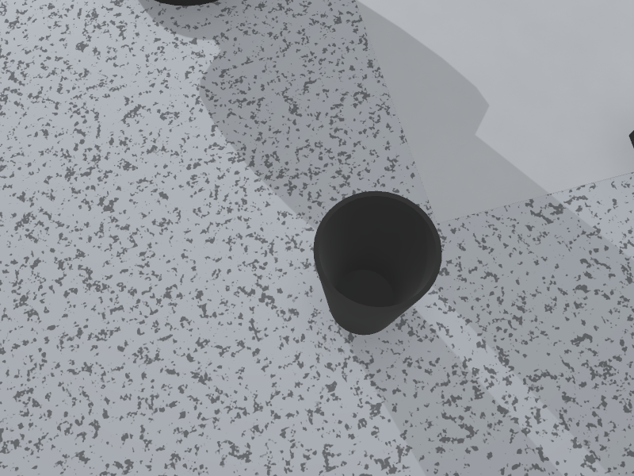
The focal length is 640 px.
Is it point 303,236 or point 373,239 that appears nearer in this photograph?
point 373,239

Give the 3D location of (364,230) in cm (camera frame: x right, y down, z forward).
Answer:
(2.9, -0.5, 39.5)

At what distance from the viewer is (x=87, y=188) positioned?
0.477 m

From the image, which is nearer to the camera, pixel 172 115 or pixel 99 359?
pixel 99 359

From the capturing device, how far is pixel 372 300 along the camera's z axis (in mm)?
444

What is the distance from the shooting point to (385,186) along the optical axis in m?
0.478

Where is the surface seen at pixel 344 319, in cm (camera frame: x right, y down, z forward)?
(1.7, 5.0, 39.5)

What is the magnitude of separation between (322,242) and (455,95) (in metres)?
0.213

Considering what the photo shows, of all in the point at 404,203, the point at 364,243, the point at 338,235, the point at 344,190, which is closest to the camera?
the point at 404,203

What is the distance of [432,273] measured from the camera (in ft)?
1.122

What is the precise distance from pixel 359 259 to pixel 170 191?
0.151m

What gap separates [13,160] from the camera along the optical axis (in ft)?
1.588

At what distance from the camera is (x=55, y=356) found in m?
0.434

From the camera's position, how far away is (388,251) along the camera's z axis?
1.360 feet

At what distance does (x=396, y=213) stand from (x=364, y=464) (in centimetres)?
16.5

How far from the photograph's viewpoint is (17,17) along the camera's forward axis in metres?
0.529

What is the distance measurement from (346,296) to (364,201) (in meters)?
0.103
